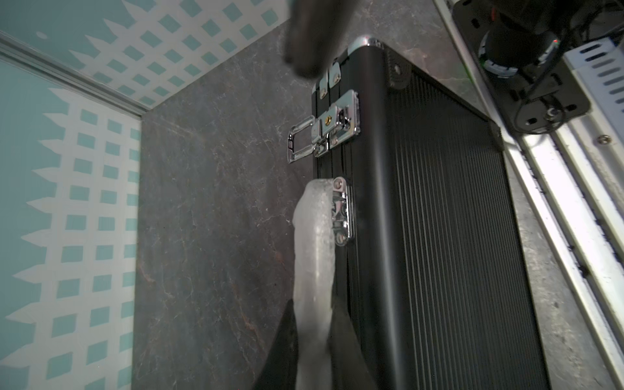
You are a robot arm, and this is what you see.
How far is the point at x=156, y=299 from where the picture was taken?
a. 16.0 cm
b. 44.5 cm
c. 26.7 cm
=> b
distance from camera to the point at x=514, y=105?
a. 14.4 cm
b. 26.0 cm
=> b
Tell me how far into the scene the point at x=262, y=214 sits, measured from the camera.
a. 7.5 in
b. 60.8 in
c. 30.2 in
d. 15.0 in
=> d
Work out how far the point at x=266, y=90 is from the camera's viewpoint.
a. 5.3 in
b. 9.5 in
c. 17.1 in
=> c
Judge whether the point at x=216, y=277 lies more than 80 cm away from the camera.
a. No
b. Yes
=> a
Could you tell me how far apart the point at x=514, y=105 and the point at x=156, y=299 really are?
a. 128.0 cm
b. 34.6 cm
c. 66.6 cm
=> c
